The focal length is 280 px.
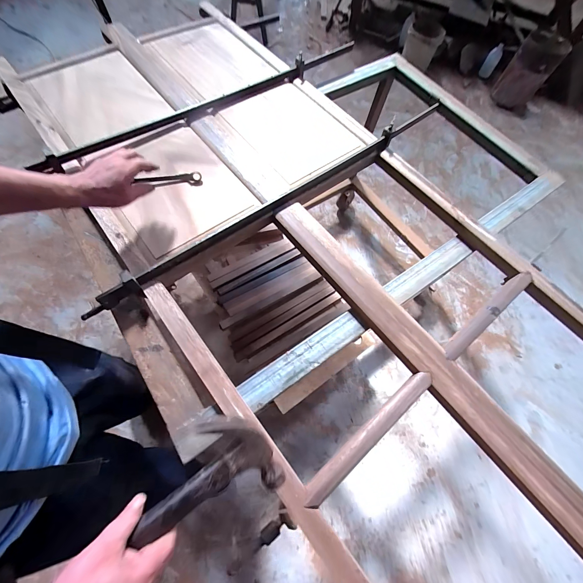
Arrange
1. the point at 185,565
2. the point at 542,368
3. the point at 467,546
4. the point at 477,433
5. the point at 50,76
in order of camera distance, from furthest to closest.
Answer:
1. the point at 542,368
2. the point at 467,546
3. the point at 185,565
4. the point at 50,76
5. the point at 477,433

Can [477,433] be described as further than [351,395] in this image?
No

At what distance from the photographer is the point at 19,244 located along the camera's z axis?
1314 mm

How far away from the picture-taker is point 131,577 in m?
0.256

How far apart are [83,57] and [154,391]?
95.2 centimetres

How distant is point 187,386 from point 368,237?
133.2 centimetres

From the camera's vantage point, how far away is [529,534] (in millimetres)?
1027

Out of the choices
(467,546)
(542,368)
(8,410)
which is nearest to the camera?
(8,410)

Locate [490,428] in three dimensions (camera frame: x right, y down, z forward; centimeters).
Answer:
(34.4, 23.7, 47.7)

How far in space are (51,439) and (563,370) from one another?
5.929 ft

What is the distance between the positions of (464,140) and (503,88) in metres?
0.503

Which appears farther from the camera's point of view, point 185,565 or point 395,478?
point 395,478

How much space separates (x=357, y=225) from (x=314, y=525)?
4.655ft

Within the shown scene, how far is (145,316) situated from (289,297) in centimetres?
62.1

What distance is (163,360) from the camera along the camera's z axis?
516mm

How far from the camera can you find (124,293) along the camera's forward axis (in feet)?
1.710

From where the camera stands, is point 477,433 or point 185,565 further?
point 185,565

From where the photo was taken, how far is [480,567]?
973 millimetres

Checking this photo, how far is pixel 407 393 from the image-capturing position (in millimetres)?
489

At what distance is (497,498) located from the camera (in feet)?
3.514

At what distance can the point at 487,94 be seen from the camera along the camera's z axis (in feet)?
6.756

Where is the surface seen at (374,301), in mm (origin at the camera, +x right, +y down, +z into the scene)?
(172, 21, 569)

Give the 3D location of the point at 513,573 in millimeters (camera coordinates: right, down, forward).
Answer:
(786, 995, 974)
